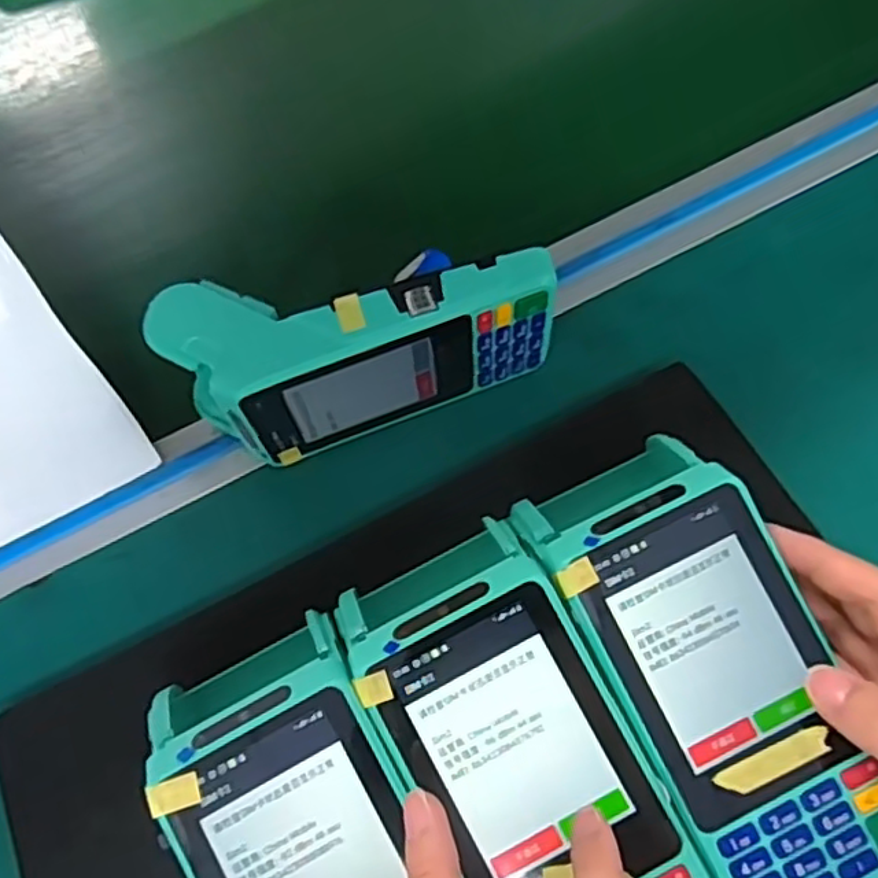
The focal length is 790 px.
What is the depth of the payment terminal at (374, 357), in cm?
35.3
